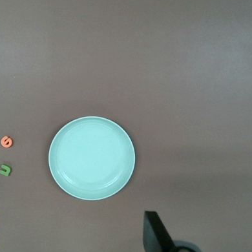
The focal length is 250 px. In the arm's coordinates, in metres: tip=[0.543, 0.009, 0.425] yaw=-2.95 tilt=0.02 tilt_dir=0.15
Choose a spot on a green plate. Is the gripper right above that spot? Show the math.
Green plate: at (92, 158)
Where the gripper would land: (86, 130)
Gap right in the image ≈ 0.014 m
Gap up in the image ≈ -0.067 m
Image right, in the arm's axes = (cos(yaw), sin(yaw)) = (cos(-2.95), sin(-2.95)) = (-0.982, -0.190)
Image up, in the arm's axes = (-sin(yaw), cos(yaw)) = (0.190, -0.982)
Move = gap right * image right + gap up * image up = 0.014 * (-0.982, -0.190) + (-0.067) * (0.190, -0.982) = (-0.026, 0.063) m
Target = tip + move = (0.543, 0.009) + (-0.026, 0.063) = (0.517, 0.072) m
Distance to move = sqrt((-0.026)^2 + 0.063^2) = 0.068 m
Lined up (within 0.02 m)? 0.068 >= 0.02, so no
